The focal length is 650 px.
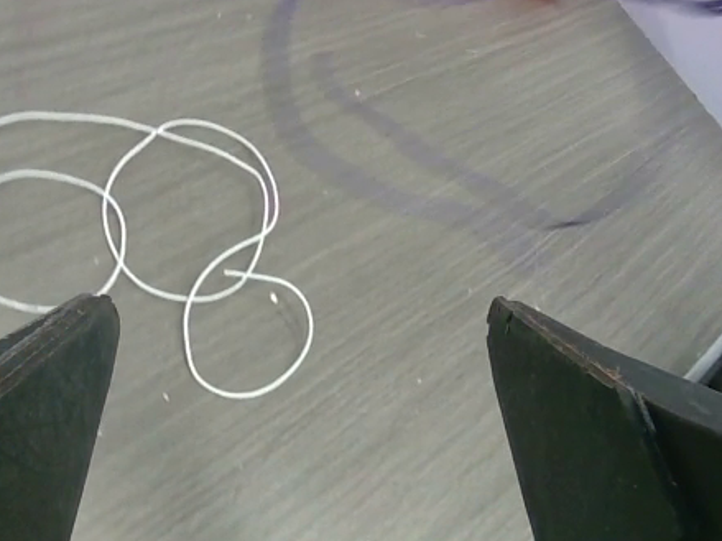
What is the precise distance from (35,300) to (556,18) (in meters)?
0.52

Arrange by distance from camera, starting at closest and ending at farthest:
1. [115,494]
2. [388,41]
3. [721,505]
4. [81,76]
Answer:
[721,505] → [115,494] → [81,76] → [388,41]

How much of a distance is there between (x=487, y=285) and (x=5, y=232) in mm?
287

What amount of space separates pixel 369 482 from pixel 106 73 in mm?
275

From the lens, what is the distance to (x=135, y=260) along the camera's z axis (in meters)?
0.33

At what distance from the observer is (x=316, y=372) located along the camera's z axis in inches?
13.80

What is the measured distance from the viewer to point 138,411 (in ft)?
0.99

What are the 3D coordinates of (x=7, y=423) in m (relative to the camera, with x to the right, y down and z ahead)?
(-0.053, 0.023, 0.093)

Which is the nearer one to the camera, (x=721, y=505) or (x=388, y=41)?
(x=721, y=505)

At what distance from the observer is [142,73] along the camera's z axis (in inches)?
14.83

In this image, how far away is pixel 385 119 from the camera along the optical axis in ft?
1.48

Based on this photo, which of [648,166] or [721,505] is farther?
[648,166]

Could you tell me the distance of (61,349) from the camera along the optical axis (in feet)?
0.38

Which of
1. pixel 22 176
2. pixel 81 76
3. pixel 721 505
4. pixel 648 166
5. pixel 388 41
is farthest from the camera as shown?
pixel 648 166

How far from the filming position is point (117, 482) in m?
0.29

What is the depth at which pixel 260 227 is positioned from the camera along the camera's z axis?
0.37 m

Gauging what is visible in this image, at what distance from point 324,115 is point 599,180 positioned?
0.782ft

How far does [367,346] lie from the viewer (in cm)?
37.1

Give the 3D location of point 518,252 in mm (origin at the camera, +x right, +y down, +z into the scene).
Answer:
(108, -13, 453)

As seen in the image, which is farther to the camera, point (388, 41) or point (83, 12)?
point (388, 41)

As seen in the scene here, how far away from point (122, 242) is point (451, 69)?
0.30 meters

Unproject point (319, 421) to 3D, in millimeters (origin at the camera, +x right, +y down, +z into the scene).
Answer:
(-22, 79, 340)

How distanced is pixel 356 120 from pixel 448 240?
0.10 meters
